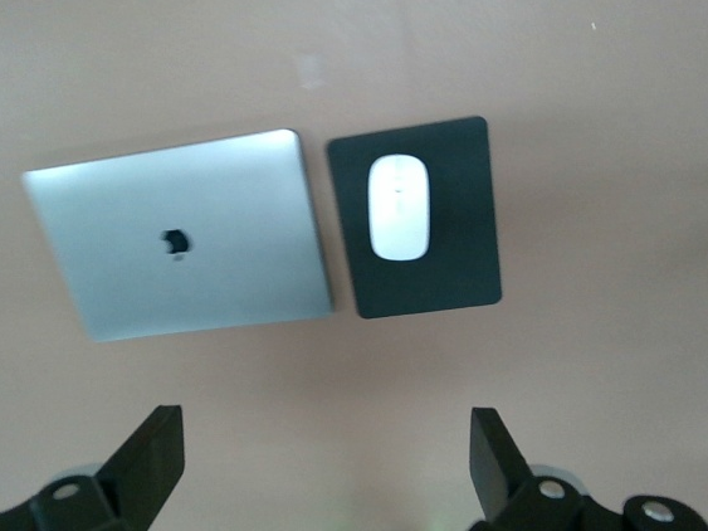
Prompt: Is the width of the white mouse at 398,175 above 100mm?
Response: no

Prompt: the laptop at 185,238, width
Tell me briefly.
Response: Approximately 210mm.

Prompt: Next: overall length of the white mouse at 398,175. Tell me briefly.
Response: Roughly 110mm at its longest.

